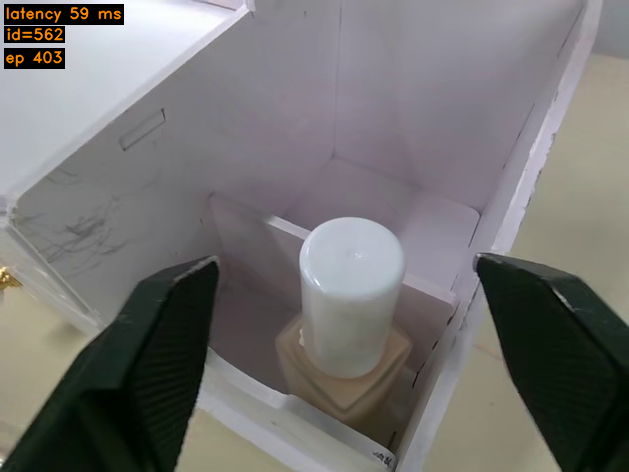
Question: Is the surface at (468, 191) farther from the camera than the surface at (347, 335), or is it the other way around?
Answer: The surface at (468, 191).

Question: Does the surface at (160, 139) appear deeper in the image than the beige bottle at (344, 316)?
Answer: Yes.

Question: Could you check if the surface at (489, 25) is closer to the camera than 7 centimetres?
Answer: No.

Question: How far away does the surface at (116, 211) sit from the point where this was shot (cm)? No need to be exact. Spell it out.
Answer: Eleven centimetres.

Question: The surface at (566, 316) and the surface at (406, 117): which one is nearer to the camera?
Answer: The surface at (566, 316).

